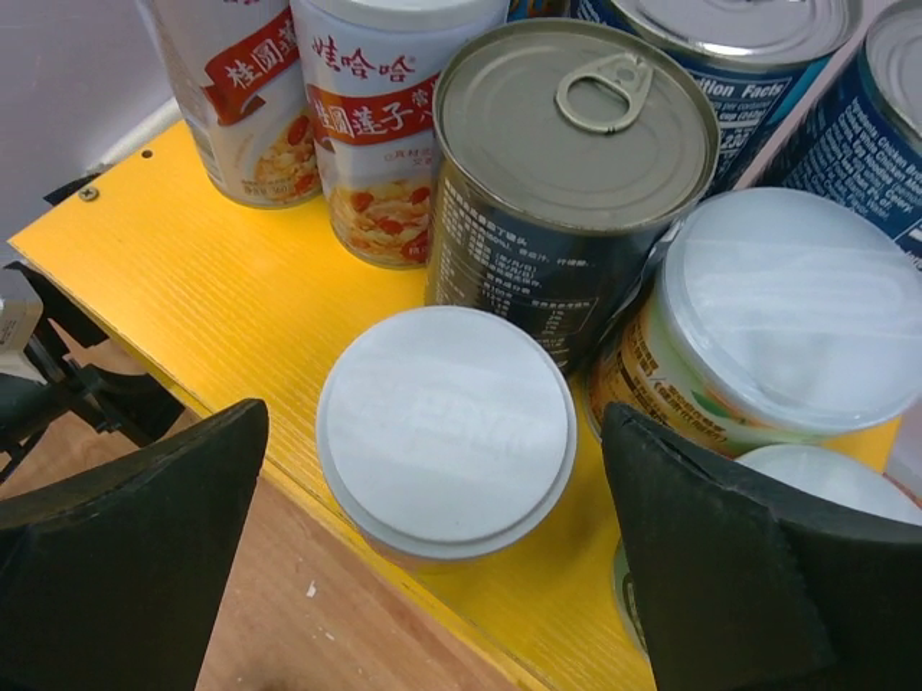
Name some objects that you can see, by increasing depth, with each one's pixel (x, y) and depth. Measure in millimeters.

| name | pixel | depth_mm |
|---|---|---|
| white lidded container | [444, 434] | 127 |
| dark metal can | [569, 148] | 142 |
| white lidded container | [829, 475] | 144 |
| white lidded container | [771, 315] | 147 |
| white and red can | [372, 68] | 155 |
| blue metal can | [754, 62] | 156 |
| dark metal can | [859, 148] | 159 |
| white and red can | [232, 66] | 185 |

